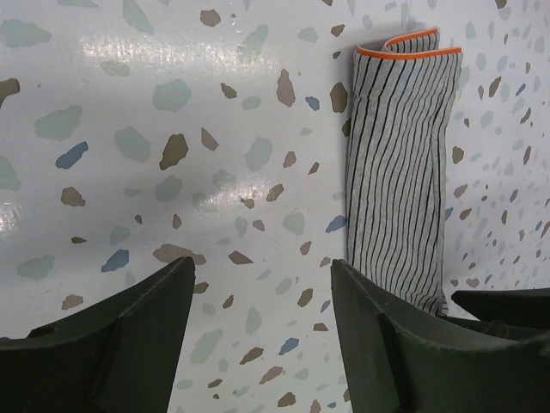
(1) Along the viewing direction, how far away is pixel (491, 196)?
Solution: Around 13.8 inches.
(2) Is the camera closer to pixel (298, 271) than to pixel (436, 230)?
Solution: Yes.
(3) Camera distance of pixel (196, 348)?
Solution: Around 8.6 inches.
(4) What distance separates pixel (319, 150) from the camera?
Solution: Around 8.7 inches.
